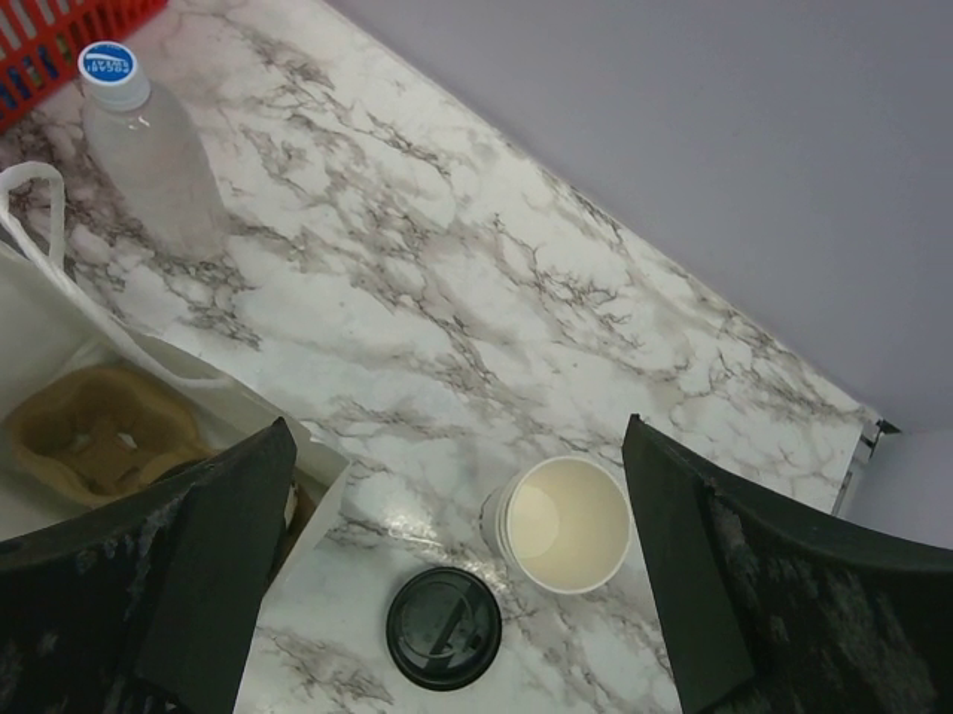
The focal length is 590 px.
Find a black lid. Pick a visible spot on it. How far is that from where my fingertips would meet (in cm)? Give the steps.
Where the fingertips would meet: at (456, 437), depth: about 14.9 cm
Black lid: at (444, 624), depth: about 47.6 cm
Forward = object depth - fingertip depth = 47.6 - 14.9 = 32.7 cm
Right of the fingertips: about -2.3 cm
Down from the fingertips: about 19.6 cm
Distance = sqrt(forward^2 + right^2 + down^2) = sqrt(32.7^2 + (-2.3)^2 + 19.6^2) = 38.2 cm
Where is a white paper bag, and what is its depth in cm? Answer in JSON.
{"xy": [57, 333], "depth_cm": 38.3}
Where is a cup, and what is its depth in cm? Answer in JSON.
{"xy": [557, 521], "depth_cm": 48.5}
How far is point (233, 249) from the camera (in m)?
0.520
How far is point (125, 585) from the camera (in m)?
0.080
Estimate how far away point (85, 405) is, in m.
0.429
